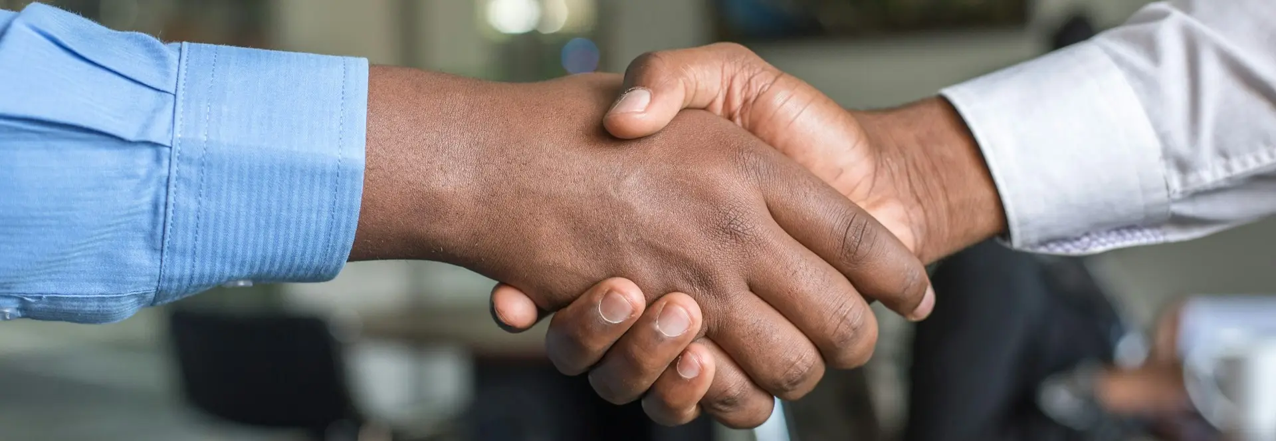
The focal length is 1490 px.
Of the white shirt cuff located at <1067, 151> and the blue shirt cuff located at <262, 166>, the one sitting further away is the white shirt cuff.
